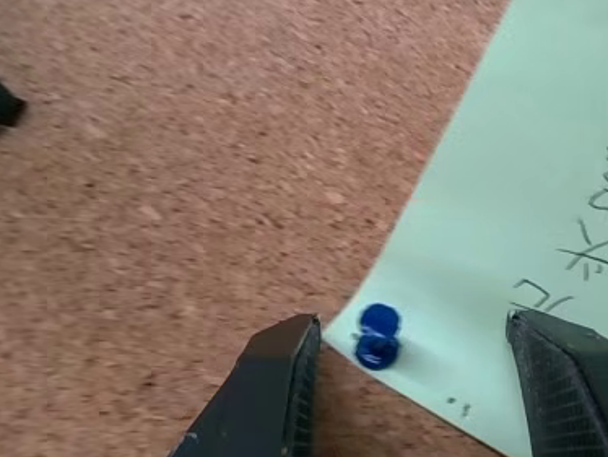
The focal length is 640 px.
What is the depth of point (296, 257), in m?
0.120
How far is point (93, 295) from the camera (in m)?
0.111
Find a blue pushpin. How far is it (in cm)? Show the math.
Position in the image: (379, 321)
Endpoints: (374, 370), (384, 304)
Apparent size = sqrt((384 - 374)^2 + (370 - 304)^2) = 67 px
Actual size ≈ 1.1 cm
Depth = focal length * actual size / apparent size = 640 * 1.1 / 67 = 10.5 cm
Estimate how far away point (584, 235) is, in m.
0.096
